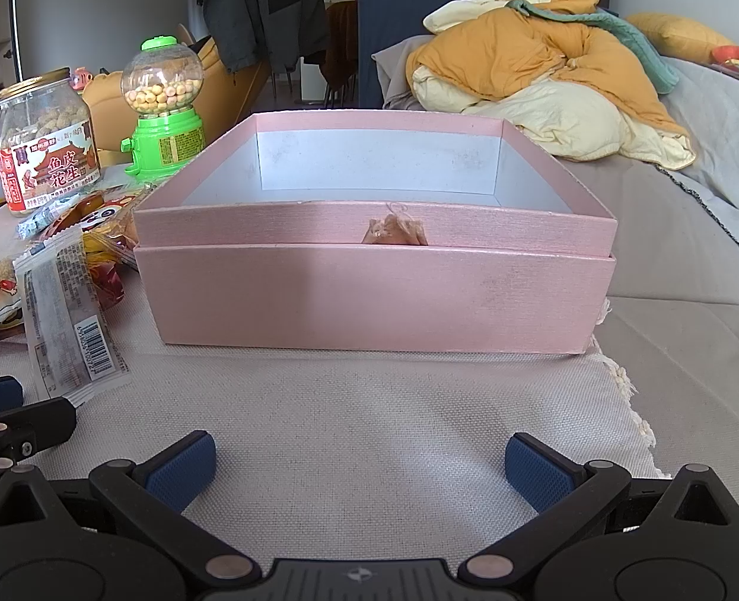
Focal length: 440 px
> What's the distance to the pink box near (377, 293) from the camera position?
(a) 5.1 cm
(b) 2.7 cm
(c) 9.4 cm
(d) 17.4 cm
d
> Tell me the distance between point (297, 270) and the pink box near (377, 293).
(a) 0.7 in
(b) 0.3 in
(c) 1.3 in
c
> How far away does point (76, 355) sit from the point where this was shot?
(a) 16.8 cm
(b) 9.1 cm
a
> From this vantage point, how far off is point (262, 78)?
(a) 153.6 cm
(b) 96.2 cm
a
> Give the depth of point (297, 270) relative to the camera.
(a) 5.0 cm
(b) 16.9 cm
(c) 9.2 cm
b
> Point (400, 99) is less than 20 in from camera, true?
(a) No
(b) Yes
a
